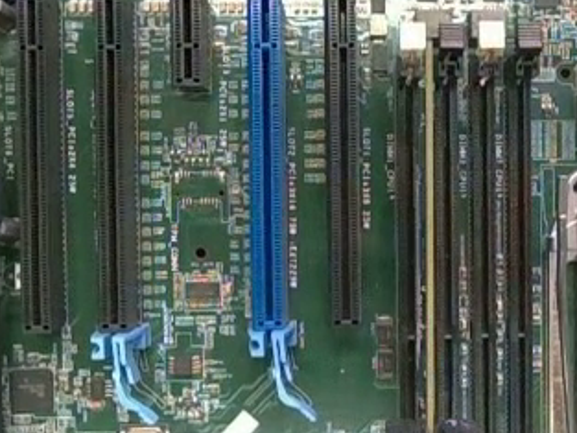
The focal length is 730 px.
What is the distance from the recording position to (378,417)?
204 mm

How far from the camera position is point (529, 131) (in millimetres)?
194

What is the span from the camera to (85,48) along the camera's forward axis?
0.208 m

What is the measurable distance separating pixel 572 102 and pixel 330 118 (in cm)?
6.9

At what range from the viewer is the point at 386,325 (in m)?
0.203

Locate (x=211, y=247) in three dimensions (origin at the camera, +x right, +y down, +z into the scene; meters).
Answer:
(-0.021, 0.009, 0.207)

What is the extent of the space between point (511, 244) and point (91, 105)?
0.122 meters

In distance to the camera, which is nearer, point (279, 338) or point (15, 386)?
point (279, 338)

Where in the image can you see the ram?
[432, 251]

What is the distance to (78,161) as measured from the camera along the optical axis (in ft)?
0.686

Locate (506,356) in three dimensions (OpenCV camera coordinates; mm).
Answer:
(61, 39, 199)

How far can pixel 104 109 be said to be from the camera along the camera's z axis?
204 mm

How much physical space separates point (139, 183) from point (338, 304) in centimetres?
6.5

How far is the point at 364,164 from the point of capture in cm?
20.2

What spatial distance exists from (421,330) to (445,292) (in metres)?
0.013

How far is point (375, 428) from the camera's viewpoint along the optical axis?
0.670 feet
